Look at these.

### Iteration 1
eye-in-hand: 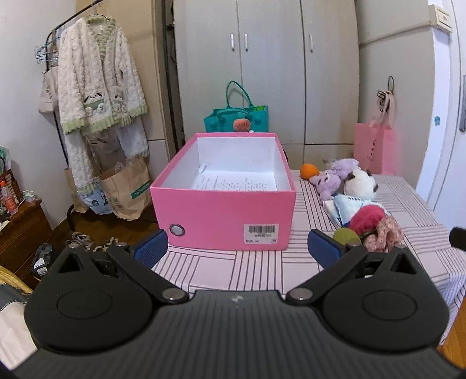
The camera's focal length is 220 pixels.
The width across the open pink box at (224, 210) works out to 201 millimeters.

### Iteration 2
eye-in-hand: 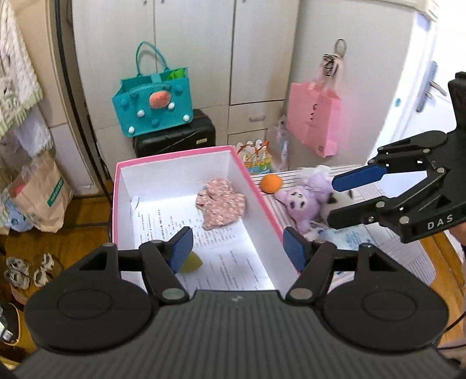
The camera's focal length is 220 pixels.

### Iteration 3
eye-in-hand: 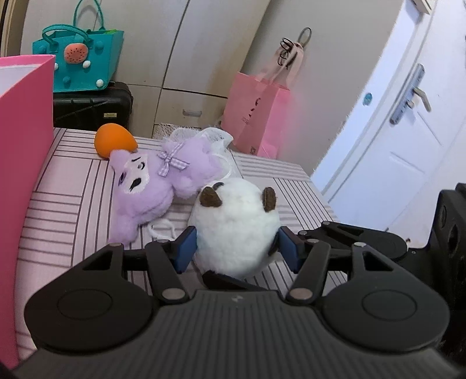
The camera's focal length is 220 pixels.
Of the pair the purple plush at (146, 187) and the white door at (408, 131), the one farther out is the white door.
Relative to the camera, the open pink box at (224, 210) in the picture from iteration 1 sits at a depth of 295 millimeters.
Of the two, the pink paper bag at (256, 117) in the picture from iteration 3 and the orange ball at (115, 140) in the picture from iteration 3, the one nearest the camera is the orange ball.
